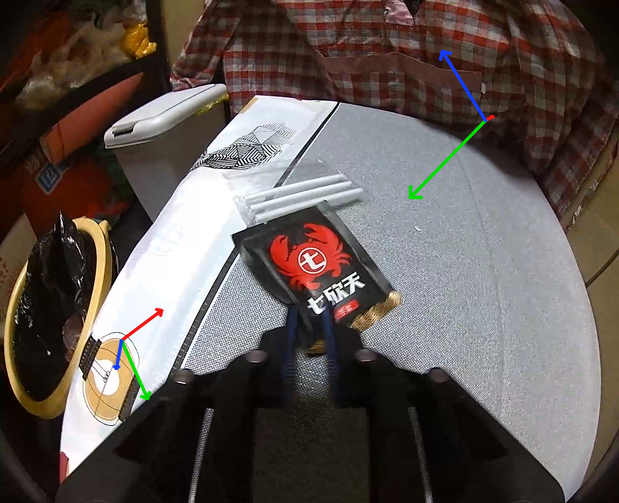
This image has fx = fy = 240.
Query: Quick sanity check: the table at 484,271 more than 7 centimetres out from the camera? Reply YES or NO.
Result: YES
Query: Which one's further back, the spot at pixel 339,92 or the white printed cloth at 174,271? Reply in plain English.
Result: The spot at pixel 339,92 sits farther back.
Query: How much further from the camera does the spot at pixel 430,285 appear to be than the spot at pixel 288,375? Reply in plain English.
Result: Just about 7.2 centimetres.
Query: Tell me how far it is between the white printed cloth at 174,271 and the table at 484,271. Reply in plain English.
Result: Close to 23.2 centimetres.
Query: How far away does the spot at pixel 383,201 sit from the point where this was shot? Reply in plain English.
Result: Its depth is about 19.4 centimetres.
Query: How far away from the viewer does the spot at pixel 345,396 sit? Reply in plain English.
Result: Close to 6.5 centimetres.
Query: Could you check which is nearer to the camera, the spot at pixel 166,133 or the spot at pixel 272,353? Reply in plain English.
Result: Should be the spot at pixel 272,353.
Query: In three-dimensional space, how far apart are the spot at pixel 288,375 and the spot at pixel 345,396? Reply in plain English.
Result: 2.1 centimetres
